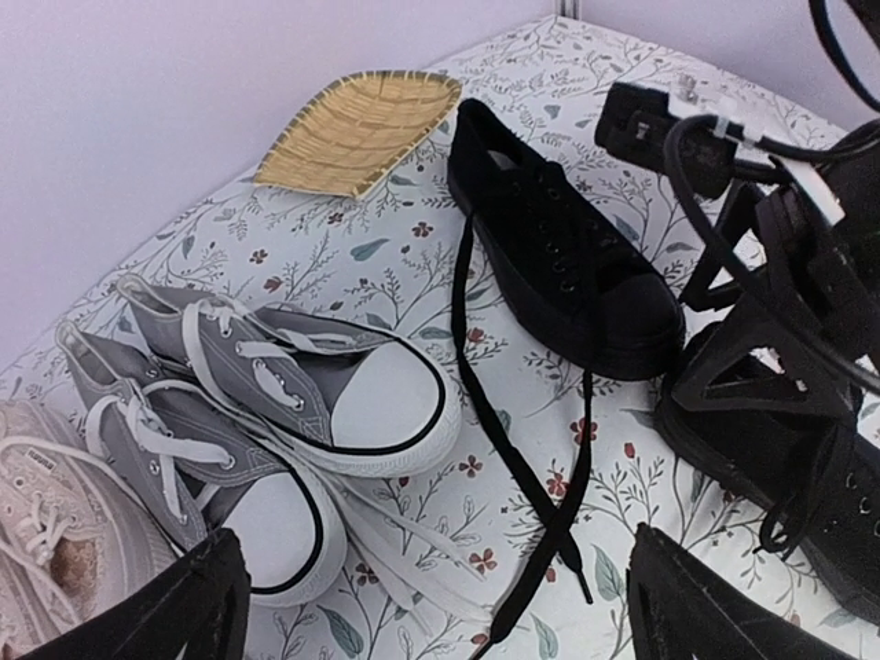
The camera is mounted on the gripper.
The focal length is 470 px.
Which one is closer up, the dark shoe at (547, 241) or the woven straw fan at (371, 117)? the dark shoe
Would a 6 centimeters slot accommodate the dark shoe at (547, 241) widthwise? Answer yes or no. no
